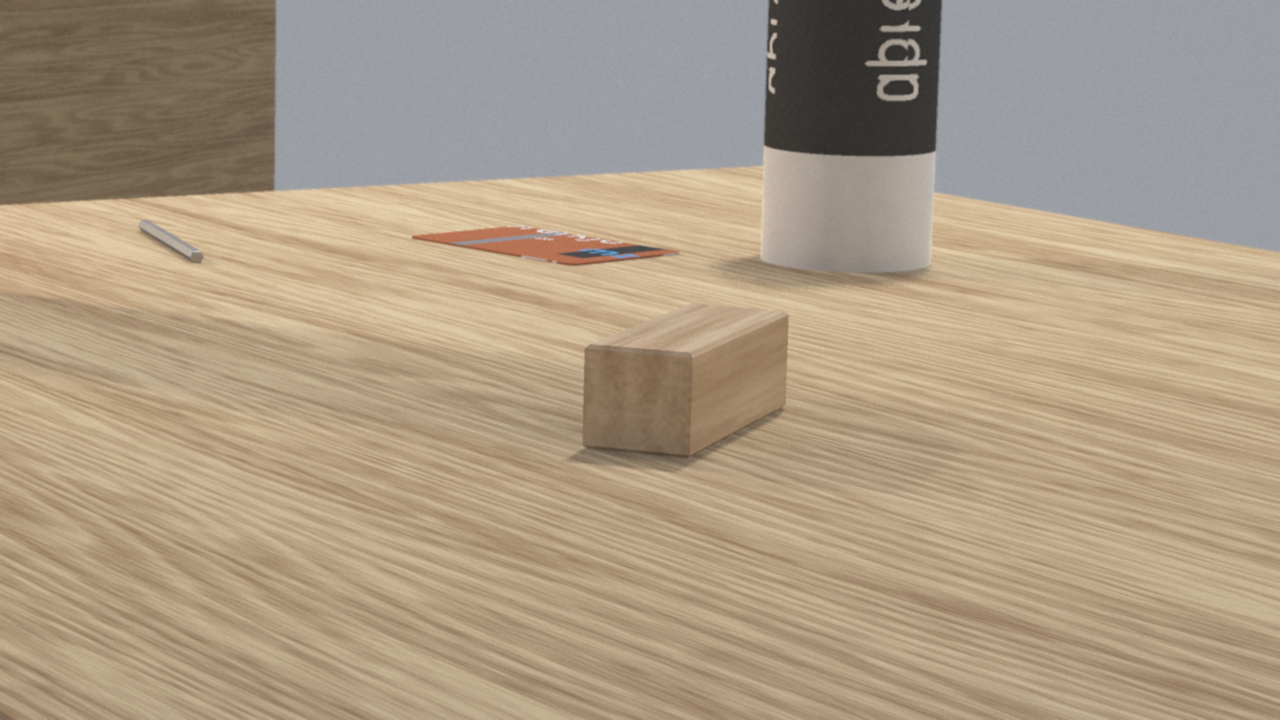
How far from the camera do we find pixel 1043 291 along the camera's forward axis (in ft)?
3.691

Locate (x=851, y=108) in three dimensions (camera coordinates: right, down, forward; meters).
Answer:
(0.072, -0.086, 1.148)

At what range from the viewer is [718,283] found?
112.3 cm

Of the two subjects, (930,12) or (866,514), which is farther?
(930,12)

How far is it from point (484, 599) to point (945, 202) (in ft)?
2.338

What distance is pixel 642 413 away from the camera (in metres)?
0.828

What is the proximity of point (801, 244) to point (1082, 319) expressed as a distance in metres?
0.130

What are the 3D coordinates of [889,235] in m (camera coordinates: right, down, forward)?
(0.086, -0.043, 1.158)

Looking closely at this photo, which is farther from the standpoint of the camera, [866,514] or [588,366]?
[588,366]

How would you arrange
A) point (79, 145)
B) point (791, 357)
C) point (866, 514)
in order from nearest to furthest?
point (866, 514) < point (791, 357) < point (79, 145)

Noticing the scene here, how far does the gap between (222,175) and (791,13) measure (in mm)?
5158

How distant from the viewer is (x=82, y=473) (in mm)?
790

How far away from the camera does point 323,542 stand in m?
0.725

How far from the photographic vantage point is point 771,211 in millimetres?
1171

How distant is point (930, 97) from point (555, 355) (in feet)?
0.803

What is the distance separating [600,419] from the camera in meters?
0.833

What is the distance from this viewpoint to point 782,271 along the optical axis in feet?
3.791
